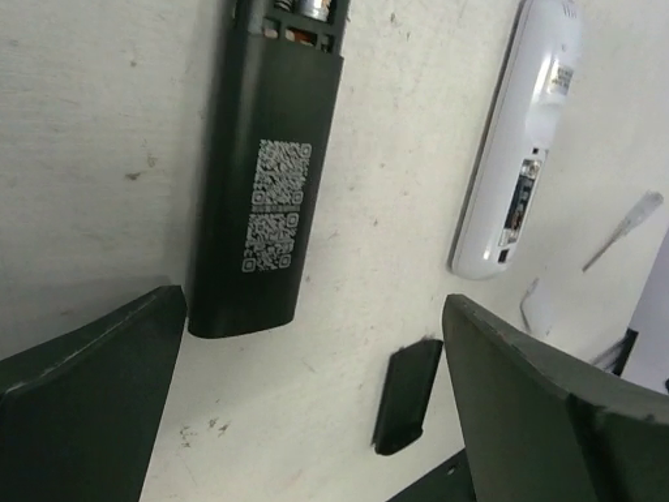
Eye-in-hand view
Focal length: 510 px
Question: I'd like the distance from the camera to the spot at pixel <138, 16>. Report lengths in centimeters.
Answer: Around 12.1 cm

Question: What's farther from the viewpoint: the spot at pixel <187, 321> or the spot at pixel <31, 477>?
Answer: The spot at pixel <187, 321>

Question: camera to the spot at pixel <214, 0> distance pls
Report lengths in centimeters.
Answer: Around 13.3 cm

